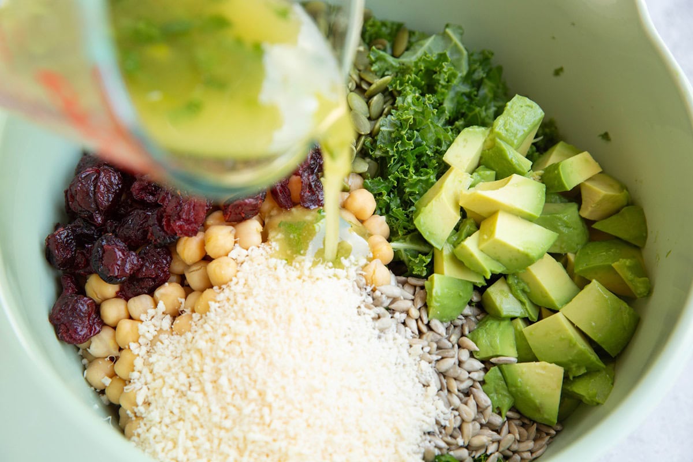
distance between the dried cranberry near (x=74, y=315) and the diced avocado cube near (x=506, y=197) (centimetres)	13.8
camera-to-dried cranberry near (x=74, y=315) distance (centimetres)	26.1
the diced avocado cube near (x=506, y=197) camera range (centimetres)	27.0
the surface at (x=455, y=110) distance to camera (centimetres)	30.6
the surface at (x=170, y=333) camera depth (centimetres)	26.7
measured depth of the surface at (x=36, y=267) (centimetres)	26.4
